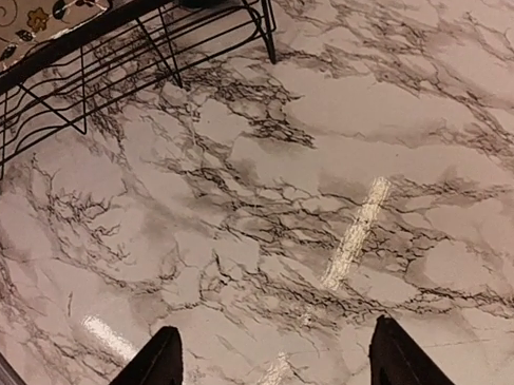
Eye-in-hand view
Query: How far forward until the jaws are level with the rack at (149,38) (centimetres)? Digits only.
Result: 36.2
Query: what's the side-to-side gap from the fingers to the rack
[centimetres] Digits only. Use signs: + is left.
Result: 14.0
